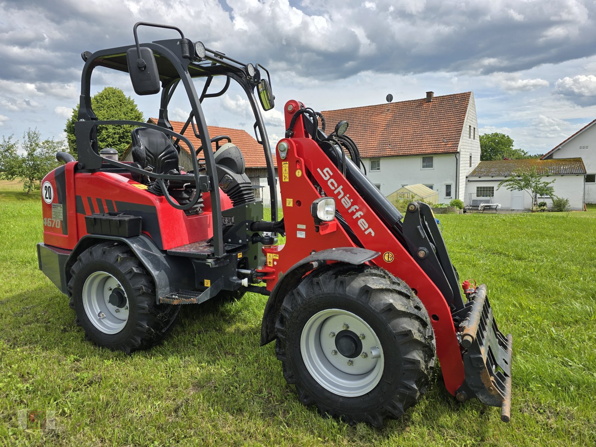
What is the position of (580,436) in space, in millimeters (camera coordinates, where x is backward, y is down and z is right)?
(-2543, 1367, 1818)

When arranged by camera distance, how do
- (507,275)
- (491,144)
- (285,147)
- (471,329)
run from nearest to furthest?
1. (471,329)
2. (285,147)
3. (507,275)
4. (491,144)

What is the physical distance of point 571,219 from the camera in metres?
13.3

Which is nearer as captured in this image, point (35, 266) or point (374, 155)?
point (35, 266)

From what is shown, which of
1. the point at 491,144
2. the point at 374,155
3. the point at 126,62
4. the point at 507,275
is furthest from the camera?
the point at 491,144

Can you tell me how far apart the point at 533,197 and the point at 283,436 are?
1285 inches

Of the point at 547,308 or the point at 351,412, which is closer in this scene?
the point at 351,412

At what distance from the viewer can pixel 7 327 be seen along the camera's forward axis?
4410 millimetres

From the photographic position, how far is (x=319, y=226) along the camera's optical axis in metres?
3.16

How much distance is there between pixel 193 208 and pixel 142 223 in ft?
1.83

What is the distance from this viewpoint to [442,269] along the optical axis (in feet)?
9.87

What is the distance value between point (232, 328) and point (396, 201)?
19998mm

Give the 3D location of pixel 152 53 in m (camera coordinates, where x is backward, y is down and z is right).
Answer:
(-3.41, -1.47, -1.26)

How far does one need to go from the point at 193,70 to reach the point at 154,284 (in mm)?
2565

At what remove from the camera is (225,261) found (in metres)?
3.74

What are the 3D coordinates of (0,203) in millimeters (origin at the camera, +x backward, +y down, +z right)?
(-19484, -982, -14662)

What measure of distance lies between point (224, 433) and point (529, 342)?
9.56 feet

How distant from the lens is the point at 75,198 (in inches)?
169

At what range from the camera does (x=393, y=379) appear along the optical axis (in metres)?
2.51

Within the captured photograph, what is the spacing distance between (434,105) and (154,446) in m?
29.7

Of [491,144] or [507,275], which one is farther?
[491,144]

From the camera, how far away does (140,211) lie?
152 inches

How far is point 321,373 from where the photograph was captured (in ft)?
9.48
